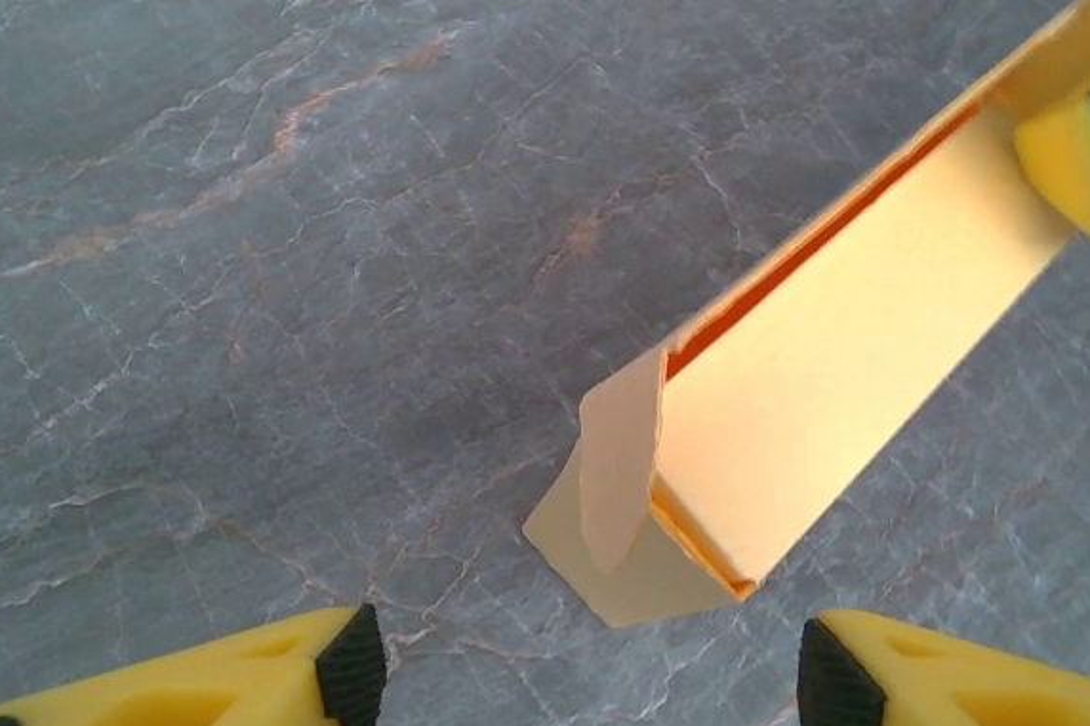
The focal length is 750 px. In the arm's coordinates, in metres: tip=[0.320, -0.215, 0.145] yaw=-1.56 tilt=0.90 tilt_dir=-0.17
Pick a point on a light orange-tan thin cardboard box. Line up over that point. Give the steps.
Light orange-tan thin cardboard box: pixel (839, 368)
Spot straight below the gripper: (491, 680)
Offset right in the image ≈ 0.057 m
Offset up in the image ≈ 0.054 m
Image right, in the arm's axes = (cos(yaw), sin(yaw)) = (cos(-1.56), sin(-1.56)) = (0.011, -1.000)
Image up, in the arm's axes = (-sin(yaw), cos(yaw)) = (1.000, 0.011)
Move = offset right × image right + offset up × image up = 0.057 × (0.011, -1.000) + 0.054 × (1.000, 0.011) = (0.055, -0.056) m
New position = tip + move = (0.320, -0.215) + (0.055, -0.056) = (0.375, -0.271) m
Distance to move = √(0.055² + (-0.056)²) = 0.078 m
Lined up before the move (within 0.02 m)? 0.078 ≥ 0.02, so no
